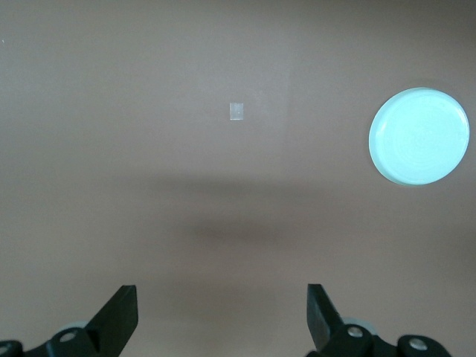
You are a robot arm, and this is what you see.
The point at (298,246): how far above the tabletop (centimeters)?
0.0
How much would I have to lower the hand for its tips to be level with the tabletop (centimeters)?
38.4
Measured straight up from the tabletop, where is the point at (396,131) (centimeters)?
1.5
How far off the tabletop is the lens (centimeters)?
53.6
